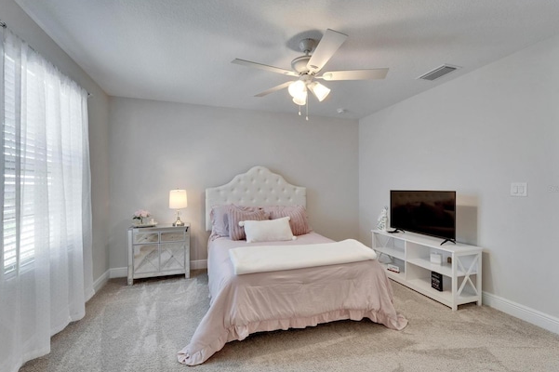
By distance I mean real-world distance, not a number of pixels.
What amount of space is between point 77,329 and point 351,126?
15.2ft

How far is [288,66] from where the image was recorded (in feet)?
9.10

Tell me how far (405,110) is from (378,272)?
2521mm

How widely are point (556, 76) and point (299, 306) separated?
2.92m

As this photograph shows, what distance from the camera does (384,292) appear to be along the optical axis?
7.75 feet

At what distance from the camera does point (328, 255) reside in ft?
7.75

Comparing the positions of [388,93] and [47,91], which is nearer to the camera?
[47,91]

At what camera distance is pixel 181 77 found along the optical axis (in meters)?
3.09

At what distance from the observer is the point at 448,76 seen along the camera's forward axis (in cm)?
301

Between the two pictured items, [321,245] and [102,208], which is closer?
[321,245]

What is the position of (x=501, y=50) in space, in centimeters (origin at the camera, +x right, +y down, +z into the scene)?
(209, -127, 247)

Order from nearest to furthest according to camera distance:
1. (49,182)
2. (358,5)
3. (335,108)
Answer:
(358,5)
(49,182)
(335,108)

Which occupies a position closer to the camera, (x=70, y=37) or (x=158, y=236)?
(x=70, y=37)

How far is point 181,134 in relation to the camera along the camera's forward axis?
158 inches

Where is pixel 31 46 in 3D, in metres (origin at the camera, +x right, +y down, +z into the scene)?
(-1.85, -1.04, 2.02)

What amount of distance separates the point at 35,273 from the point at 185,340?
120cm

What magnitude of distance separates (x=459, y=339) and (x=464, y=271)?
2.72 feet

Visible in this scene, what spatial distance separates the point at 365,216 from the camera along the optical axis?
4.72 m

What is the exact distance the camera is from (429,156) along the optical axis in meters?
3.46

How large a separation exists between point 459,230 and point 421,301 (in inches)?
37.5

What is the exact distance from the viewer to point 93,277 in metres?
3.19

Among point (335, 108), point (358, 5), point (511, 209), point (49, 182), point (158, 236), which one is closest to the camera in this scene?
point (358, 5)

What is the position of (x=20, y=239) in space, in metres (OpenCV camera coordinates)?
(-1.74, 0.36, 1.81)
